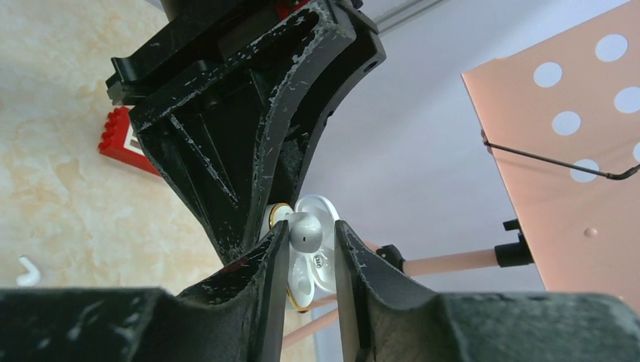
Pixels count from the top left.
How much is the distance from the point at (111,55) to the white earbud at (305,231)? approx 19.1 inches
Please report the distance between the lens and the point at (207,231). I'd estimate 6.1 inches.
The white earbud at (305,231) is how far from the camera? 5.8 inches, roughly.
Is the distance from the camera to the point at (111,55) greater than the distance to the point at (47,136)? yes
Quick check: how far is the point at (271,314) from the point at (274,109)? I get 2.6 inches.
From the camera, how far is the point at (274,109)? It's 4.5 inches away.
